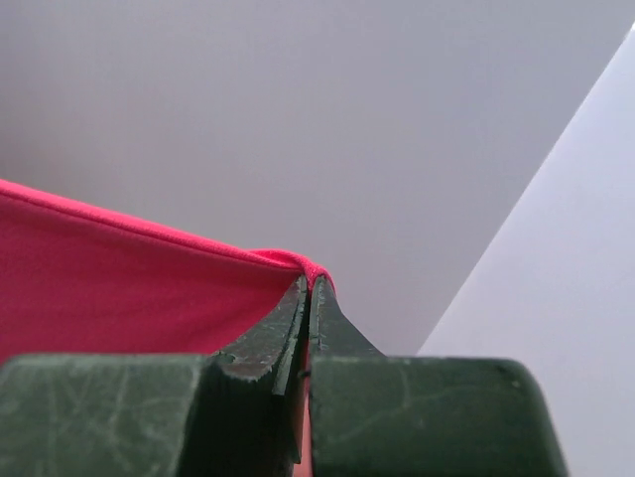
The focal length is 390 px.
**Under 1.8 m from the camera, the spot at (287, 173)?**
Yes.

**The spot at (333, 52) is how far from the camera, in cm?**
69.8 cm.

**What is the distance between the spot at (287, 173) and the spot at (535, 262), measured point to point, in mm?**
489 mm.

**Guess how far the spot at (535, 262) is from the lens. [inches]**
24.4 in.

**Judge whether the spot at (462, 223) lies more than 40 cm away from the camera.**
Yes.

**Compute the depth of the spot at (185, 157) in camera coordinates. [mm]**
836 mm.

